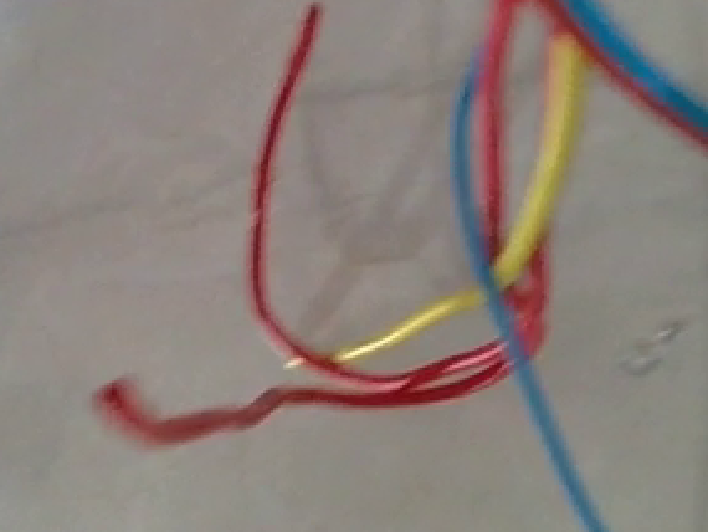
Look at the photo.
Would the spot at pixel (527,483) be more than 8.9 cm from the camera in this shot? yes
Estimate the true distance between the spot at pixel (284,36) and the spot at pixel (349,60). (in cm) Just about 2.0 cm.
If I'm looking through this camera, how far away is the spot at pixel (284,36), in cm? The depth is 22.4 cm.
Report the depth value at the spot at pixel (204,50). (in cm) Its depth is about 23.8 cm.
Length of the straight line joining the spot at pixel (113,162) and the spot at pixel (411,23), in cm? It comes to 8.9 cm.
